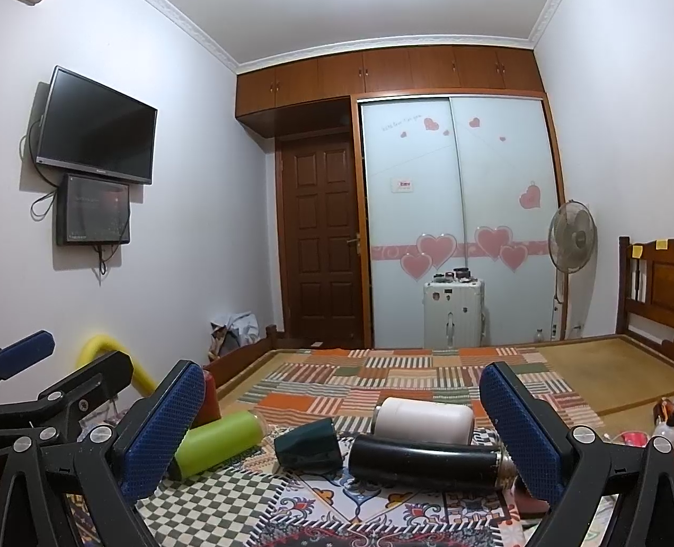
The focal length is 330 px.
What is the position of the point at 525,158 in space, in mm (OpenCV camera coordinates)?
(1368, -839, 1996)

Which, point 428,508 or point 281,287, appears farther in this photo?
point 281,287

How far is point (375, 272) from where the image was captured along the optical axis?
7.714ft

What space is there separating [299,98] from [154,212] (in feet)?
4.804

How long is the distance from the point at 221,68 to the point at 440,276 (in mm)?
2327

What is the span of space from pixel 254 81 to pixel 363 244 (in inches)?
66.79

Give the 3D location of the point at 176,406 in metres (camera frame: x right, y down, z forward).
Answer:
(-0.050, 0.041, 0.087)

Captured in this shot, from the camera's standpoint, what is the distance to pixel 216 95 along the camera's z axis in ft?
7.032

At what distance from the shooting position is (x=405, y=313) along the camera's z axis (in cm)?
230.7

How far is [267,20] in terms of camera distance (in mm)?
1767

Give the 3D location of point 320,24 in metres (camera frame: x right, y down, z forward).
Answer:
(-0.124, -1.820, 1.888)

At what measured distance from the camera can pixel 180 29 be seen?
1.573 meters

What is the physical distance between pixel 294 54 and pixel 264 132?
32.93 inches

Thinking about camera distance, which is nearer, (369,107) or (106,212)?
(106,212)

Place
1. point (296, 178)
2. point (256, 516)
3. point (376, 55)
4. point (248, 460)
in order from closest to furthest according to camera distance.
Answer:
1. point (256, 516)
2. point (248, 460)
3. point (376, 55)
4. point (296, 178)

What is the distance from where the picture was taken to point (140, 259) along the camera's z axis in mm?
1475

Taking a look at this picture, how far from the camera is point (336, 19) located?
1.831m

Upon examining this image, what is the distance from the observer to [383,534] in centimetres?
26.2

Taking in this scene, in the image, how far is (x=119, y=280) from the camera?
1.329 meters

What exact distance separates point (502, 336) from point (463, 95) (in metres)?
1.805

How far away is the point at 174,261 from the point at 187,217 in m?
0.314

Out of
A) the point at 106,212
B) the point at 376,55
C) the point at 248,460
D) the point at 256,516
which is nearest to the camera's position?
the point at 256,516
